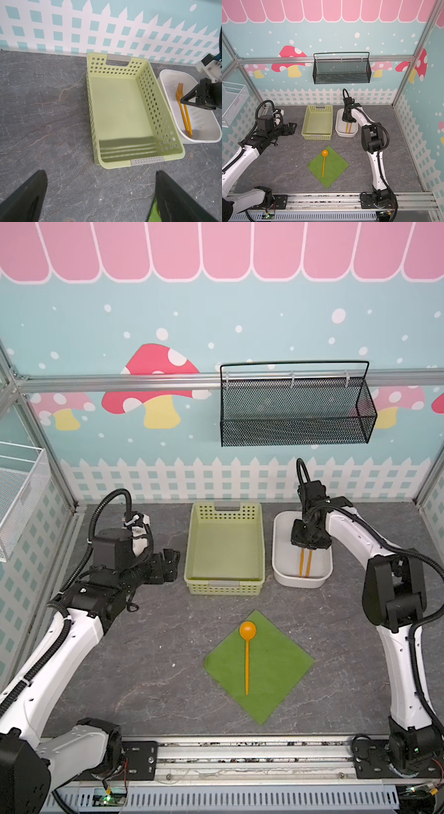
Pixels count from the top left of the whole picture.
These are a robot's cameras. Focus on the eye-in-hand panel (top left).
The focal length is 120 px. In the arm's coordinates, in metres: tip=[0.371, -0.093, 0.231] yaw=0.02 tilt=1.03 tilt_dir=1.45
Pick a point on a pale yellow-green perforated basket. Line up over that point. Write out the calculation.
Pale yellow-green perforated basket: pixel (147, 92)
Where the gripper would land: (76, 184)
Offset right in the image ≈ 0.206 m
Offset up in the image ≈ 0.245 m
Image right, in the arm's axes = (cos(yaw), sin(yaw)) = (cos(0.02), sin(0.02)) = (1.000, 0.020)
Image up, in the arm's axes = (-sin(yaw), cos(yaw)) = (-0.020, 1.000)
Move = offset right × image right + offset up × image up = 0.206 × (1.000, 0.020) + 0.245 × (-0.020, 1.000) = (0.201, 0.249) m
Goal = tip + move = (0.371, -0.093) + (0.201, 0.249) = (0.572, 0.156) m
Length of the move = √(0.201² + 0.249²) = 0.320 m
Lined up to begin with (within 0.02 m)? 0.320 ≥ 0.02, so no
